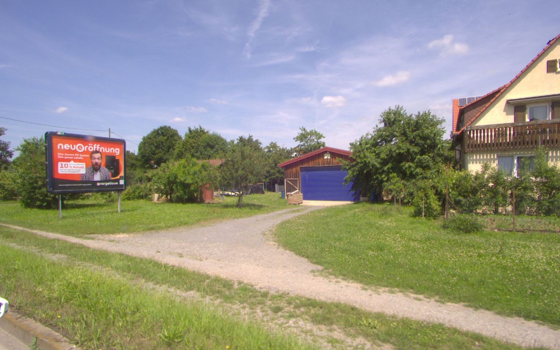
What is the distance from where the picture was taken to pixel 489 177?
14807 mm

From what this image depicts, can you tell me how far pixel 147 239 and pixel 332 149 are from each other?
2078 centimetres

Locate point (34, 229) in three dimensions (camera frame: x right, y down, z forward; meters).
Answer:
(-9.88, 2.12, 12.09)

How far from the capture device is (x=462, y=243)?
8.30 m

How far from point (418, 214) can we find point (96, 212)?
1719 centimetres

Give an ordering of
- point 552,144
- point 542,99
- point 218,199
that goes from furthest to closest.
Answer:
point 218,199 > point 542,99 > point 552,144

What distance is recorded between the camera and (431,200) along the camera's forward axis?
13.5 meters

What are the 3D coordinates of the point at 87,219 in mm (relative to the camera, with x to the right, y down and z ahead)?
(-8835, 1968, 13819)

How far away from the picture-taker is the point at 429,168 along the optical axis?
20233mm

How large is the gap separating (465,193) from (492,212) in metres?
1.45

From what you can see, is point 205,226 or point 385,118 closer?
point 205,226

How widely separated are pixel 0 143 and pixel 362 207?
117 ft

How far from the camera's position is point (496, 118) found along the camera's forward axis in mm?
17864

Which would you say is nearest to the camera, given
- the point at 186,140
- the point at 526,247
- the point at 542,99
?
the point at 526,247

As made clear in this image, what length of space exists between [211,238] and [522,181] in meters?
14.3

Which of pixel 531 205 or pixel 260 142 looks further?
pixel 260 142

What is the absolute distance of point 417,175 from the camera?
20.1m

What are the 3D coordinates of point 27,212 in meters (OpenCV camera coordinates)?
(-14.41, 2.08, 17.20)

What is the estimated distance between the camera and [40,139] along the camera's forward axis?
58.5 metres

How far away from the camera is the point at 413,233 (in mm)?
9953

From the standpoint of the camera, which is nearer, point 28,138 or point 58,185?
point 58,185

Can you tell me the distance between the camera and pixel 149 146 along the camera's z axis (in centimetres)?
5957

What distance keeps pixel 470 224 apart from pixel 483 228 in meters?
0.69
